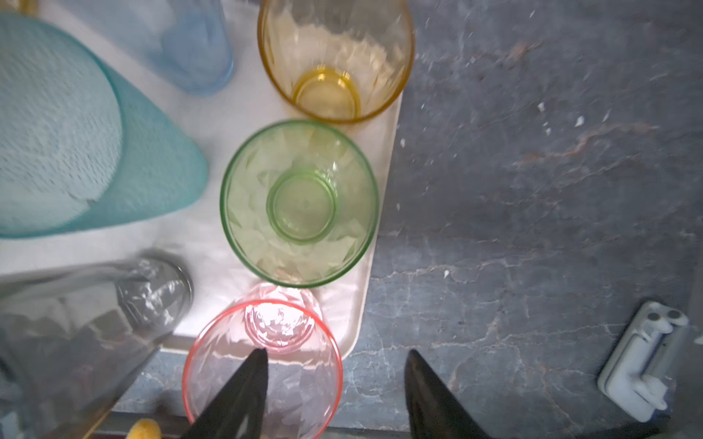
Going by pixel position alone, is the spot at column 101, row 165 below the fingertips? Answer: no
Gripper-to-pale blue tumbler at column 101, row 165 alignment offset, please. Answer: 92mm left, 63mm up
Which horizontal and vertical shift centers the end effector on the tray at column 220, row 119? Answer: 100mm left, 66mm up
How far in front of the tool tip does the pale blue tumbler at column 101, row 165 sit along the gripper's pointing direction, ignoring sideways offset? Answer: 30mm
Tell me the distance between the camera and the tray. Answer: 206mm
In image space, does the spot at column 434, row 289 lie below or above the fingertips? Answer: above
